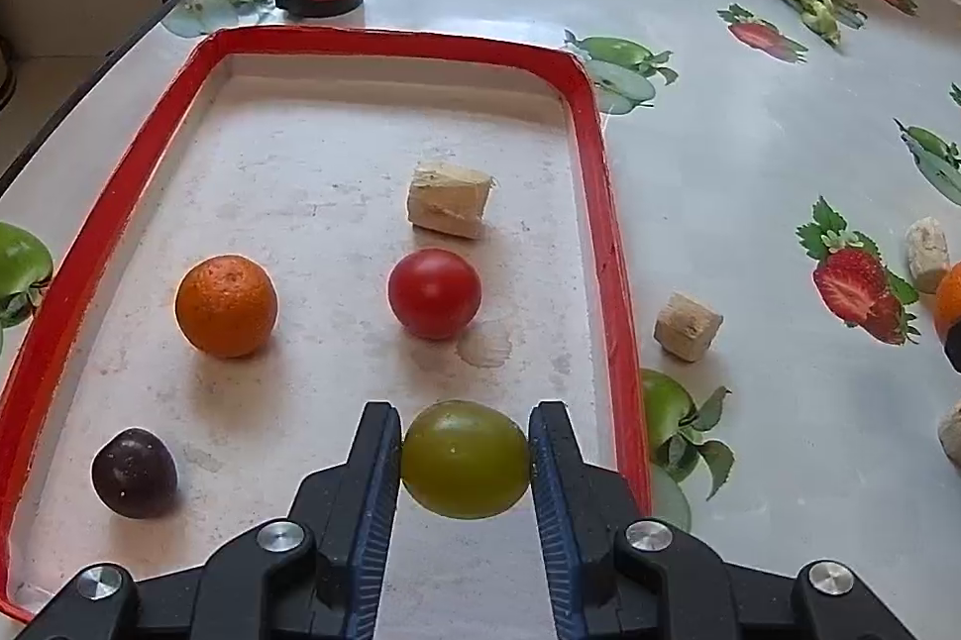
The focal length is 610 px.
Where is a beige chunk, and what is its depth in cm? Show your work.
Location: (449, 198)
Edge pixels: (409, 189), (485, 208)
Span in the image = sqrt((485 - 409)^2 + (208 - 189)^2) = 78 px
Real span: about 3.0 cm
Depth = focal length * real span / span in the image = 610 * 3.0 / 78 = 23.5 cm
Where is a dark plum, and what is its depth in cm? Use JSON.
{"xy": [133, 473], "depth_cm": 15.4}
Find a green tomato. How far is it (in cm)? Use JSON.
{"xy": [465, 456], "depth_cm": 11.6}
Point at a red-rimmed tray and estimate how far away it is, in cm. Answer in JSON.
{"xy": [591, 166], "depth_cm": 26.4}
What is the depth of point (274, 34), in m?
0.306
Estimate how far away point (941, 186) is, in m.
0.328
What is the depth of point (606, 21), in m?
0.402
